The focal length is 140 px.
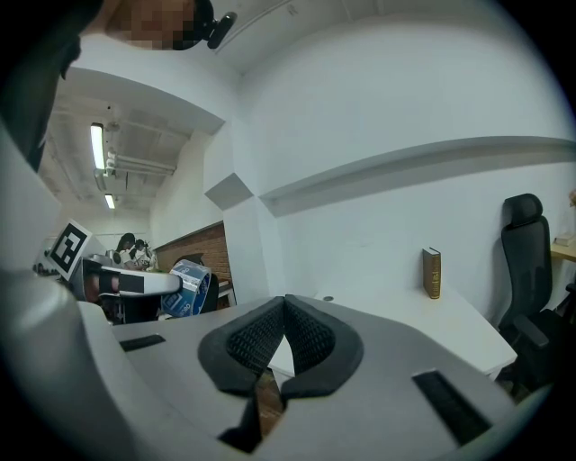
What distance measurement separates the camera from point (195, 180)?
4.966ft

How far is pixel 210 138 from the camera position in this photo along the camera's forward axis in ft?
3.153

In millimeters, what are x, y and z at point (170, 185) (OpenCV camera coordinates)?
(-2375, -871, 2173)

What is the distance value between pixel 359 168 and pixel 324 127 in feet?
1.019

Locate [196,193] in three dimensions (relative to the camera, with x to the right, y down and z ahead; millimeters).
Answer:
(-1143, -438, 1486)

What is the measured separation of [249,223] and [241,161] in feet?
1.411

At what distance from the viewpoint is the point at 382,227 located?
2.195ft

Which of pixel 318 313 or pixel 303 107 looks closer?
pixel 318 313

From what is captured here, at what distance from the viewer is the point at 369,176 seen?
696 mm

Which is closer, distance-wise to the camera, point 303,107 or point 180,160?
point 303,107

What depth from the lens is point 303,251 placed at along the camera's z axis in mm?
918

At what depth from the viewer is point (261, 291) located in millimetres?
877

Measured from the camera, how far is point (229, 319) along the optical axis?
6.7 cm

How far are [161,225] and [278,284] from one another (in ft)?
11.179

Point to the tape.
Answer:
[189, 286]

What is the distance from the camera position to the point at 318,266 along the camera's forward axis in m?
0.867

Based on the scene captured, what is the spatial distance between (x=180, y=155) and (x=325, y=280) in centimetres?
303.3

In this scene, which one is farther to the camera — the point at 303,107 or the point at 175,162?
the point at 175,162
